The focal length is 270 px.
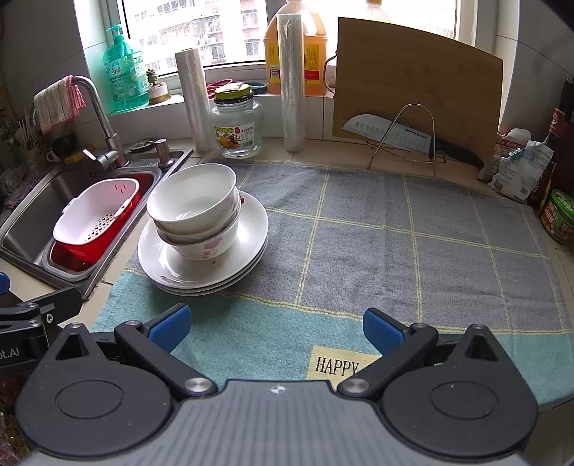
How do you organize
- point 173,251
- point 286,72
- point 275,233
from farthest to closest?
point 286,72, point 275,233, point 173,251

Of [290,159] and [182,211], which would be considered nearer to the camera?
[182,211]

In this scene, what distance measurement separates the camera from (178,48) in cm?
58.3

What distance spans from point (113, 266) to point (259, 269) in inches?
9.46

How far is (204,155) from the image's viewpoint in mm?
568

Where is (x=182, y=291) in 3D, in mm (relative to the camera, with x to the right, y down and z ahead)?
(-109, 52, 285)

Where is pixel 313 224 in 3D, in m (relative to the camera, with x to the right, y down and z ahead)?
(0.052, -0.032, 0.397)

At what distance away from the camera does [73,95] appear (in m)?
0.41

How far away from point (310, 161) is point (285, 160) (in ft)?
0.17

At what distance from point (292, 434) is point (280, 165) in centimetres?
50.2

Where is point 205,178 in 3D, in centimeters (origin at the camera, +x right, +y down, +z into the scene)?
(-9.4, -8.7, 32.7)

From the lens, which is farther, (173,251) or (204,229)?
(173,251)

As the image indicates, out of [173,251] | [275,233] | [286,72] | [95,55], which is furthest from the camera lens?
[95,55]

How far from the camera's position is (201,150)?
1.899 feet

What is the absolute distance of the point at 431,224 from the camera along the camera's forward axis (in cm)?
38.2

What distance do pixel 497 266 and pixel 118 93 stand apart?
985 millimetres

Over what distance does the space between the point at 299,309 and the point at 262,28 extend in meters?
0.68

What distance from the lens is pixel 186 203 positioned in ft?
1.08

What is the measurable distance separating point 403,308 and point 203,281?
0.24 metres

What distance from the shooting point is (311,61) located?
454 mm

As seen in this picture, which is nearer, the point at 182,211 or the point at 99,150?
the point at 182,211

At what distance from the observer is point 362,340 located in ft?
0.90

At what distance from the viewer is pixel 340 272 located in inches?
13.18
